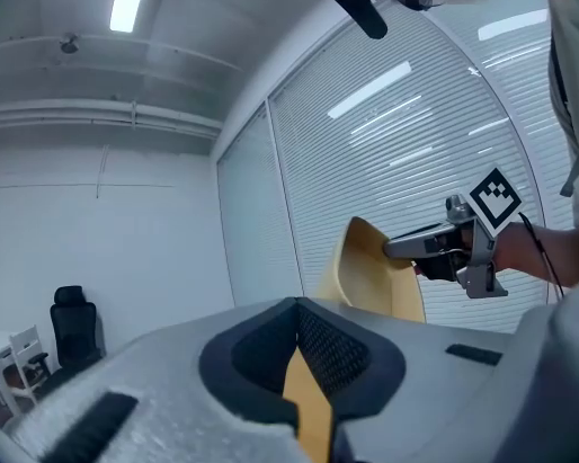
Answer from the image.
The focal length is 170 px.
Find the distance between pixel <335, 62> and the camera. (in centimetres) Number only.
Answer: 66.6
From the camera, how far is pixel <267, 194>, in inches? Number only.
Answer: 46.2
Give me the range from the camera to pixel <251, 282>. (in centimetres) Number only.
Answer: 144.9
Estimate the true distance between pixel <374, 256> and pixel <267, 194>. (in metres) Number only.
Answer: 1.029
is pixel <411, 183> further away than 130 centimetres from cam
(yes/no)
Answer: no
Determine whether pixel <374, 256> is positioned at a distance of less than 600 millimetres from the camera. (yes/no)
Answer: yes
